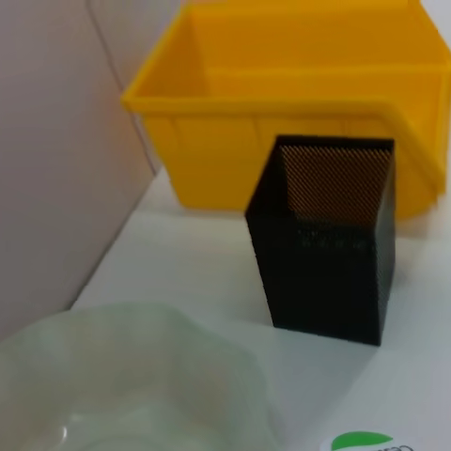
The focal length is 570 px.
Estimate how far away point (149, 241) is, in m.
0.476
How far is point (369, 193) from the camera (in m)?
0.365
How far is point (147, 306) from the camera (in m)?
0.355
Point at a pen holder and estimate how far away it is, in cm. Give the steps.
Location: (328, 176)
Opposite edges: (317, 333), (324, 137)
Size in the image = √((324 − 317)² + (333 − 137)²) = 196 px
Physical size ≈ 12.7 cm
Distance from the camera = focal length × physical size / size in the image = 570 × 12.7 / 196 = 36.9 cm
